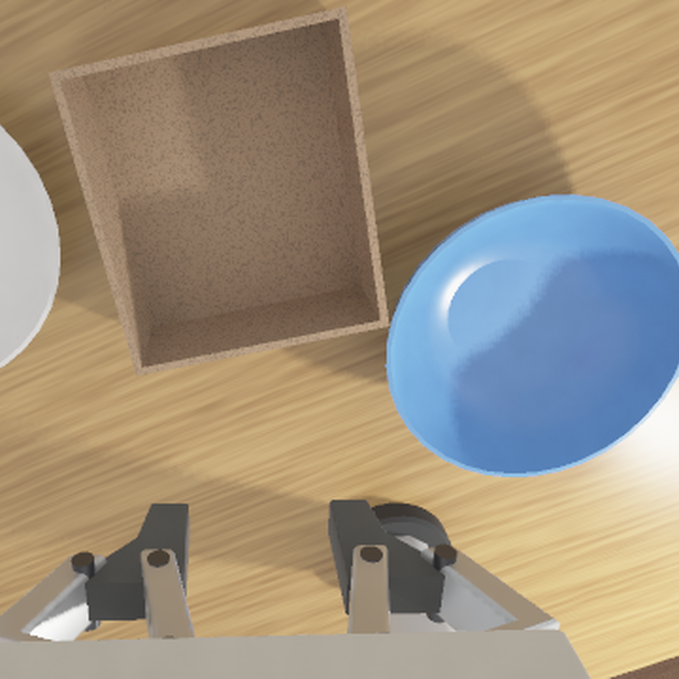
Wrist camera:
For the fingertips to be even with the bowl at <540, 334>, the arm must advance 12.3 in.
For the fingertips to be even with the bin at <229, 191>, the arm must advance 12.4 in.
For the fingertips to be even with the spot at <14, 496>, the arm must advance 12.5 in.
